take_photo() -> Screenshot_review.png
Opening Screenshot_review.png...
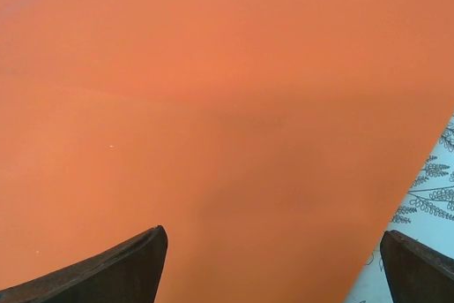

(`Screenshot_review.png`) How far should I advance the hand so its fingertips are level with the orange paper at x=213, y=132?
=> 0.066 m.
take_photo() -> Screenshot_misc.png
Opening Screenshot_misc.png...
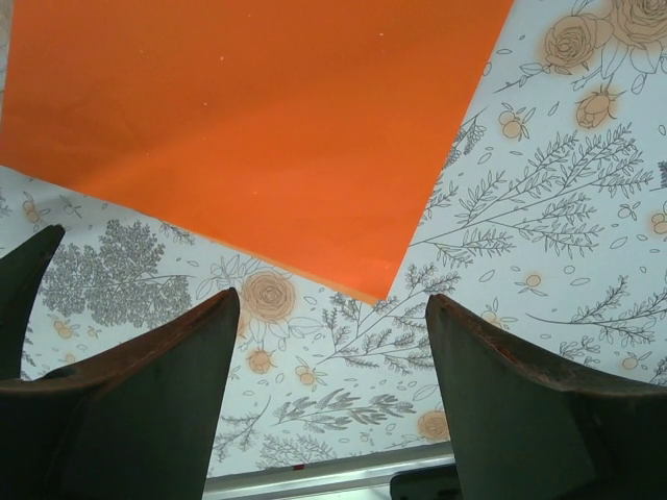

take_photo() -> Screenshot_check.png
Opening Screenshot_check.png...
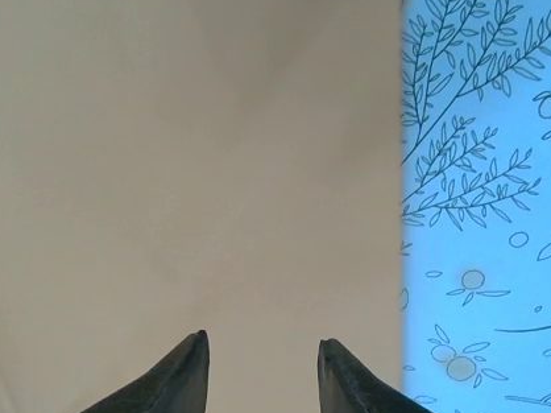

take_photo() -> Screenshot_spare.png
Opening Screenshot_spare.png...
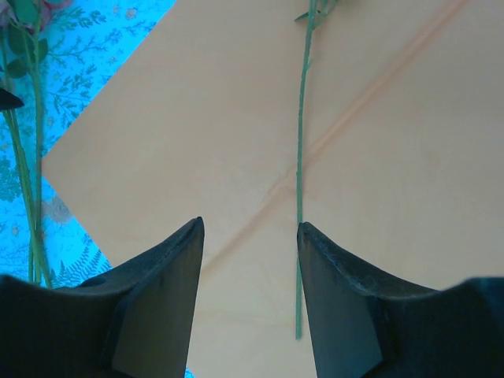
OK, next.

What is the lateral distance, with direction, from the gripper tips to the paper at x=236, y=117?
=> 0.020 m to the left.
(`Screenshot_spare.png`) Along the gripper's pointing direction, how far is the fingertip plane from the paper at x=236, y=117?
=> 0.231 m.
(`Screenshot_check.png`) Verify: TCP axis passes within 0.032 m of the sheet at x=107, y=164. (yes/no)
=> No.
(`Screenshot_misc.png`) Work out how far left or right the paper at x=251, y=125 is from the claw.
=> 0.052 m to the left.
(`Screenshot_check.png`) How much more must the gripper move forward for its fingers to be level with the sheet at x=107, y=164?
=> 0.112 m.
